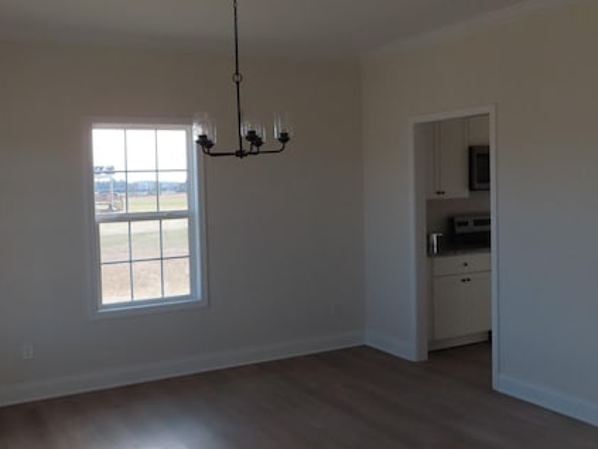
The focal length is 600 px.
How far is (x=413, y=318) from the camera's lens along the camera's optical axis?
533cm

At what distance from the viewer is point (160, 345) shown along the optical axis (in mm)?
4925

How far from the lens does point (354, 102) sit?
572 cm

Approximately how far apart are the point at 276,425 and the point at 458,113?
8.76 feet

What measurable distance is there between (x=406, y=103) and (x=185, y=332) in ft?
8.86

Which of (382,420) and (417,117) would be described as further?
(417,117)

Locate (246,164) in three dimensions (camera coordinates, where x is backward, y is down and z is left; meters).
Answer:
(-5.21, -0.52, 0.46)

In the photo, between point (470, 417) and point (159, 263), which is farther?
point (159, 263)

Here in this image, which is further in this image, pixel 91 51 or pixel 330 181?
pixel 330 181

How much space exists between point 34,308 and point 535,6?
4.09 m

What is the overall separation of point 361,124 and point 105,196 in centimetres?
249

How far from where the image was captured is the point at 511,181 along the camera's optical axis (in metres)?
4.36

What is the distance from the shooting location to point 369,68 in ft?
18.5

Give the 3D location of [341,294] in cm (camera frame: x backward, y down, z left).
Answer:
(-577, 66, -39)

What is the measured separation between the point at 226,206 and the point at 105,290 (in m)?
1.21

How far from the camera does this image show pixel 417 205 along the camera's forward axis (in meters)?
5.20

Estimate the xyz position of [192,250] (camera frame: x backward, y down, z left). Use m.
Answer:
(-5.07, 0.22, 0.90)

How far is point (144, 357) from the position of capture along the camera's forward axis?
16.0 ft

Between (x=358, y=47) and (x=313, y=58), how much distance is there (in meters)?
0.43

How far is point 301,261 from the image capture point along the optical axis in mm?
5552

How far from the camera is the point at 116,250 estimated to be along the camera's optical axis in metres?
4.76
